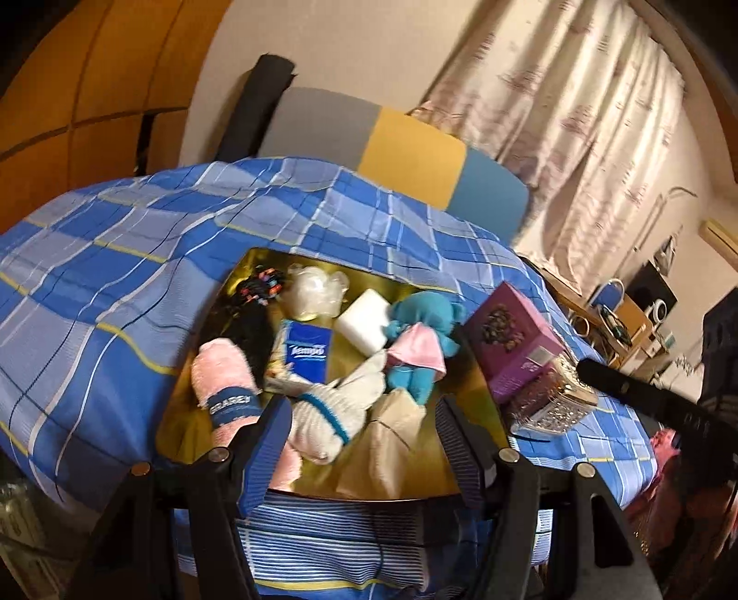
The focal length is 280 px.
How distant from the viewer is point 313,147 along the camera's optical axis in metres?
0.889

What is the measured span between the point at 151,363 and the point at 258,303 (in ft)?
0.423

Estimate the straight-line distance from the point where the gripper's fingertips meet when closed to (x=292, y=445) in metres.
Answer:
0.097

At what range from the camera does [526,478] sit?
0.062 m

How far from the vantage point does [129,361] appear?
190 millimetres

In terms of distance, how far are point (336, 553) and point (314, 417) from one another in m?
0.104

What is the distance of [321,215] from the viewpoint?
611 mm

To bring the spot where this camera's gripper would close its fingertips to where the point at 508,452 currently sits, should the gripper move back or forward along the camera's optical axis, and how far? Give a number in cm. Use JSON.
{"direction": "back", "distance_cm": 5.5}

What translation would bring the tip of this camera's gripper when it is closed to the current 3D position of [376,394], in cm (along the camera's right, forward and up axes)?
(1.2, 11.1, -2.8)

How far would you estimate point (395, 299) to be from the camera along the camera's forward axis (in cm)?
39.4

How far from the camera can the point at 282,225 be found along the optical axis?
508 mm

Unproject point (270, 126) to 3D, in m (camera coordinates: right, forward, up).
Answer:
(-0.346, 0.837, 0.734)

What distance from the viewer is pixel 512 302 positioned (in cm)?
29.7

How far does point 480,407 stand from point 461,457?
21.1 centimetres

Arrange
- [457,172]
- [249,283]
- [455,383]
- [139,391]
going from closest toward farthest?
[139,391], [249,283], [455,383], [457,172]

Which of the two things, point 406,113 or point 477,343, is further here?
point 406,113

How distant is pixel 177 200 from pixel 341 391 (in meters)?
0.541

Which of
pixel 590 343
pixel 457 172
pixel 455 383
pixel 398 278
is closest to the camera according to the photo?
pixel 455 383

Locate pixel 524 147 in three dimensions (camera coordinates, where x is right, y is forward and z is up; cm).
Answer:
(76.8, 99.6, 83.3)

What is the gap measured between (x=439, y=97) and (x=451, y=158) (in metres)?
0.352

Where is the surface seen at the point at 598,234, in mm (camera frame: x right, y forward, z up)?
(1393, 1186, 524)

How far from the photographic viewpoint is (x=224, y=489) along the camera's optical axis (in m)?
0.063

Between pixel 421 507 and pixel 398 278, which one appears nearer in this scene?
pixel 421 507

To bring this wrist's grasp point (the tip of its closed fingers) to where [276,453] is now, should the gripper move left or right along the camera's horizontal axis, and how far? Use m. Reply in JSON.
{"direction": "left", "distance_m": 0.032}

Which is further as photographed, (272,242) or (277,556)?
(272,242)

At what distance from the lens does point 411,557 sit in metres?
0.159

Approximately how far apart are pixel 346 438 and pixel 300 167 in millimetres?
789
